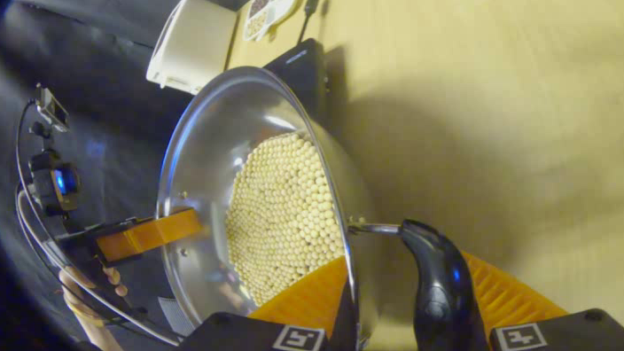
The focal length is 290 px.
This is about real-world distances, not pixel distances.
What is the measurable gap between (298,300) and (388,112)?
24.2 centimetres

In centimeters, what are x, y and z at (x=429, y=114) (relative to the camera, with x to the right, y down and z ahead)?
(11.2, -6.6, 25.0)

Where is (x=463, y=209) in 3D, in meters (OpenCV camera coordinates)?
(0.131, 0.038, 0.225)

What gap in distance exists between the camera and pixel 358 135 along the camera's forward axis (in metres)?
0.314

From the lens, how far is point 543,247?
17.0 cm

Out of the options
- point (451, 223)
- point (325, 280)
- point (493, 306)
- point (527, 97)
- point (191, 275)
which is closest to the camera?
point (493, 306)

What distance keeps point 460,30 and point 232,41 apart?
1.767 ft

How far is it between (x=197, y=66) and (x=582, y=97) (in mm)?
647

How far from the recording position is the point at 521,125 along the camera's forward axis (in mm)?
185

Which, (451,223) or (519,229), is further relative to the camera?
(451,223)

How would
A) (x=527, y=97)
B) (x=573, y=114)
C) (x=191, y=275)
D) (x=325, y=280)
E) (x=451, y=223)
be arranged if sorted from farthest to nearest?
1. (x=191, y=275)
2. (x=451, y=223)
3. (x=527, y=97)
4. (x=573, y=114)
5. (x=325, y=280)

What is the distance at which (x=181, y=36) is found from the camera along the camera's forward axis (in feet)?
1.616

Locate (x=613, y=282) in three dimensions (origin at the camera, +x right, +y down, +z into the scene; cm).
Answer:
(22.9, 12.0, 11.7)

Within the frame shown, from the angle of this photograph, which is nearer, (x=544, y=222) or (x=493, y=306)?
(x=493, y=306)

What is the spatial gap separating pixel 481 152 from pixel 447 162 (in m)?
0.035

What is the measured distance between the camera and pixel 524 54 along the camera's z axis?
17.7cm

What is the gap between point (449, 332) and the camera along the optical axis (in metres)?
0.076

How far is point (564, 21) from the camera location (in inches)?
5.63

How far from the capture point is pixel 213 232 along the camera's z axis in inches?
12.47

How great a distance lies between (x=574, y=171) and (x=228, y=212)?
1.129 ft

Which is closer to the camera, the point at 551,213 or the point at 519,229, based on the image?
the point at 551,213

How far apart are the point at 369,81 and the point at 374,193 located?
145 millimetres

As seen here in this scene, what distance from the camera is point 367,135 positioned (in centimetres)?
30.5
